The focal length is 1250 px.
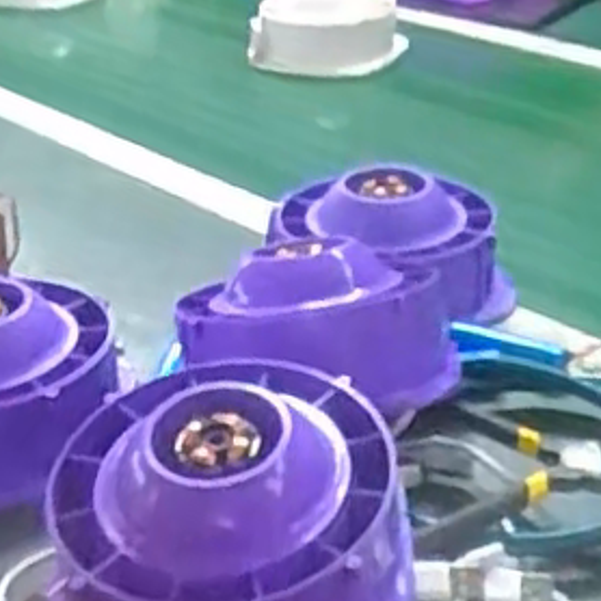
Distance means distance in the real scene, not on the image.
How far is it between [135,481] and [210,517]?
38 millimetres

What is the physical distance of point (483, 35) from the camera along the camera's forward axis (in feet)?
4.181

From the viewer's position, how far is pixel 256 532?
0.455m

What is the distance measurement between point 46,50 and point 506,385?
3.046 ft

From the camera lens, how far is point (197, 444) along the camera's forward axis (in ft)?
1.525

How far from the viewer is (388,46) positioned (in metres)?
1.212

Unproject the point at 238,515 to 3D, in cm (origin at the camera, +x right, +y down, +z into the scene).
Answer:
(-2.2, 7.8, 46.2)

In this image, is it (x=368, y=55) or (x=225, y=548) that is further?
(x=368, y=55)

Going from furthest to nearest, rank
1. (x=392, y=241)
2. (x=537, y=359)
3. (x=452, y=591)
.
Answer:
(x=392, y=241)
(x=537, y=359)
(x=452, y=591)

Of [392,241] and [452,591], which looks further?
[392,241]

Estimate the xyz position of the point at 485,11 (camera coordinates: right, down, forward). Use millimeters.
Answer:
(203, -316, 1342)

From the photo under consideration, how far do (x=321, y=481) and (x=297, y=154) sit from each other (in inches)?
22.91

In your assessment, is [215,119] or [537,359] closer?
[537,359]

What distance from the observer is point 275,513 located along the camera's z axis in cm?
46.1

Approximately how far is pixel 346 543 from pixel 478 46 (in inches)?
34.25

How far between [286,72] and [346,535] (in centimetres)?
81.6

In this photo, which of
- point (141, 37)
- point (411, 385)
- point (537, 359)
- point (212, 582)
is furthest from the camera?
point (141, 37)

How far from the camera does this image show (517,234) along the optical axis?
0.862 metres

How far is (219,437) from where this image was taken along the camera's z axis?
46.8cm

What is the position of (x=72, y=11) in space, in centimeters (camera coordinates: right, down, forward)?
(-27.2, -34.4, 147.7)

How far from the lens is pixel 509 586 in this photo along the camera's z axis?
0.499 m

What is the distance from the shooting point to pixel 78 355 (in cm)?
61.3

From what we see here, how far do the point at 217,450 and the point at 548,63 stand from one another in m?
0.804
